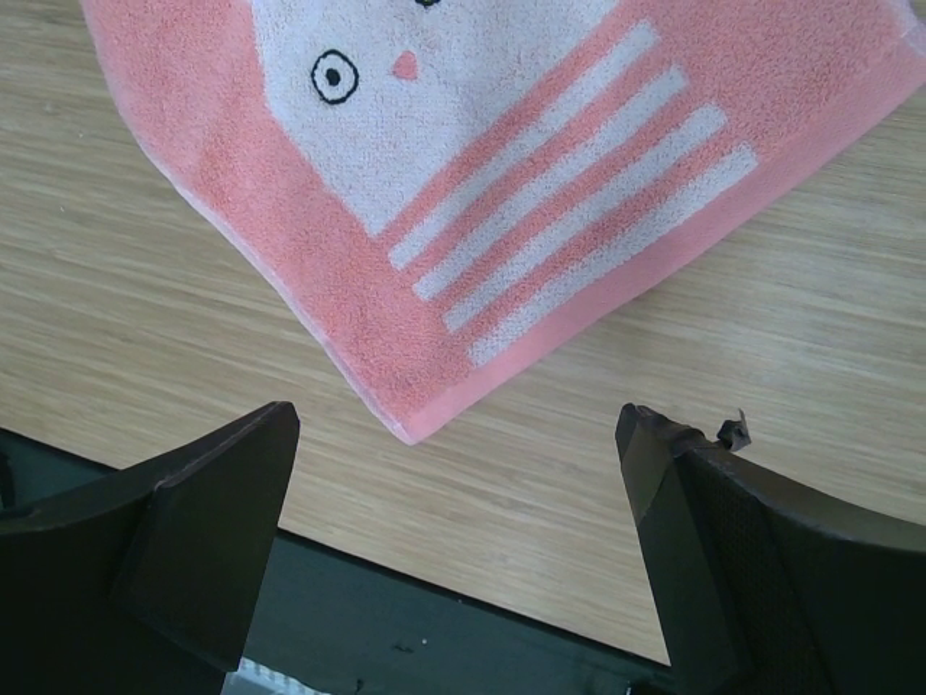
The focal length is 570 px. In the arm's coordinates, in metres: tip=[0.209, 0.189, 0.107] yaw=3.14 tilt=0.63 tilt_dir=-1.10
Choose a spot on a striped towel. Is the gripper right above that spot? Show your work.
Striped towel: at (246, 203)
Spot straight below the gripper: (531, 322)
Offset right in the picture ≈ -0.130 m
Offset up in the picture ≈ 0.045 m
Picture right, in the arm's axes = (cos(yaw), sin(yaw)) = (cos(3.14), sin(3.14)) = (-1.000, 0.002)
Picture up, in the arm's axes = (-sin(yaw), cos(yaw)) = (-0.002, -1.000)
Move = offset right × picture right + offset up × picture up = -0.130 × (-1.000, 0.002) + 0.045 × (-0.002, -1.000) = (0.130, -0.045) m
Goal = tip + move = (0.209, 0.189) + (0.130, -0.045) = (0.339, 0.144) m
Length of the move = √(0.130² + (-0.045)²) = 0.138 m
Lined up (within 0.02 m)? 0.138 ≥ 0.02, so no
